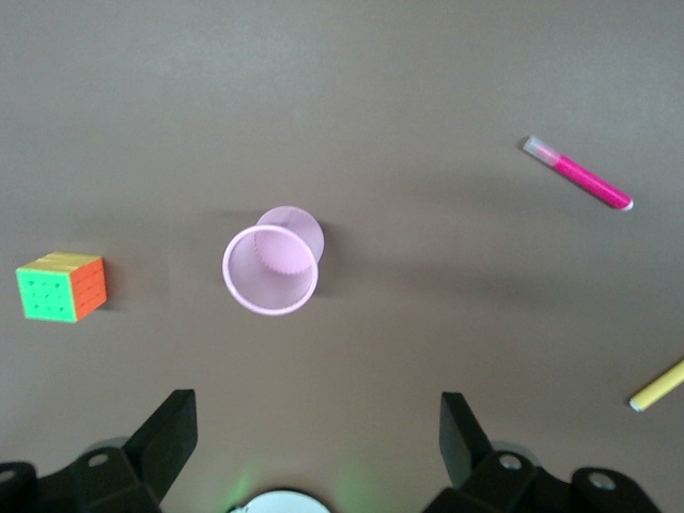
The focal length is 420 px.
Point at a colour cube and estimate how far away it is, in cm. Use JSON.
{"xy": [62, 288], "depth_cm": 45.3}
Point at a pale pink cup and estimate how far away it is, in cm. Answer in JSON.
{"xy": [271, 269], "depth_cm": 48.5}
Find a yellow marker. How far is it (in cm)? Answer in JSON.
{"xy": [658, 385], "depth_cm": 50.9}
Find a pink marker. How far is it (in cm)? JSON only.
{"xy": [578, 173], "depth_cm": 42.9}
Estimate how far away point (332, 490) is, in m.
0.604
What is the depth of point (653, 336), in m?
0.495
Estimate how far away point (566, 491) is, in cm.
10.0
